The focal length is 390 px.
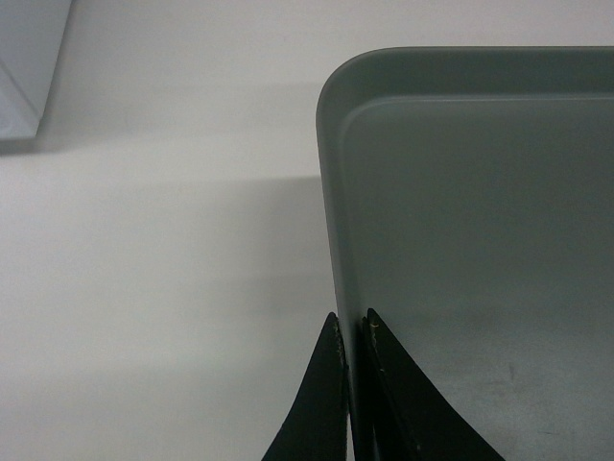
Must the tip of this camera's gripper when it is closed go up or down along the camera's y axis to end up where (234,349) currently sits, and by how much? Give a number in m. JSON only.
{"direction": "down", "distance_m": 0.026}

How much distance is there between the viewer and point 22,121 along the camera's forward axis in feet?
0.65

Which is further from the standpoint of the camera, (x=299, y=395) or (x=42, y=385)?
(x=42, y=385)

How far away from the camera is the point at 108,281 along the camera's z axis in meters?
0.18

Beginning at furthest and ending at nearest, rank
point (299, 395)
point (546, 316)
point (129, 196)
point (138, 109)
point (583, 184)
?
point (138, 109) → point (129, 196) → point (583, 184) → point (546, 316) → point (299, 395)

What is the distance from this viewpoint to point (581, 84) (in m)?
0.15

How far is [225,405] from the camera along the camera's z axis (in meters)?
0.15

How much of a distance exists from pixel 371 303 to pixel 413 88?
3.36 inches

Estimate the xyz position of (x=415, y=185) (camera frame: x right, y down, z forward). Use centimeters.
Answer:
(3.5, -1.7, 13.0)

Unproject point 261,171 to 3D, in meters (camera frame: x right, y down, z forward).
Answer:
(-0.028, -0.036, 0.214)

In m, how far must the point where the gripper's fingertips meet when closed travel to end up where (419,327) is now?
0.02

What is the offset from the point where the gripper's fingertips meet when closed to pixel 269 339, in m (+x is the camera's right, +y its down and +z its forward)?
(-0.027, 0.022, 0.066)

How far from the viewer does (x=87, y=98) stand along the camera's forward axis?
0.24m

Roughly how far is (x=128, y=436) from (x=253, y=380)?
2.01 inches

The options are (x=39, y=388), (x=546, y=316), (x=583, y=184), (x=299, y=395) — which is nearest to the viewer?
(x=299, y=395)

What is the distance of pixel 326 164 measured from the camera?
12.3cm

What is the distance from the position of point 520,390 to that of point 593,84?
0.13 m

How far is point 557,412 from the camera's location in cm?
9.6

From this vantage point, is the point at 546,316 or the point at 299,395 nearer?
the point at 299,395

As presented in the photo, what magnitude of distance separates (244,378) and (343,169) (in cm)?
9.4

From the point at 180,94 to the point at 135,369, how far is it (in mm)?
166

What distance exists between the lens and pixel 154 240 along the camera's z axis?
0.19 m

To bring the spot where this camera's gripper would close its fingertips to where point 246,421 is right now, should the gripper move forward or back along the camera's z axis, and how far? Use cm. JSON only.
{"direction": "forward", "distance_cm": 5.1}

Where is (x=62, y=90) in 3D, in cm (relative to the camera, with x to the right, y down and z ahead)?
(-15.4, -9.0, 23.7)

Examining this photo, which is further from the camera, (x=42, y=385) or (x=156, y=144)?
(x=156, y=144)

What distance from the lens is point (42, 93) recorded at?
0.22 metres

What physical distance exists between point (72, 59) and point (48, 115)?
51 millimetres
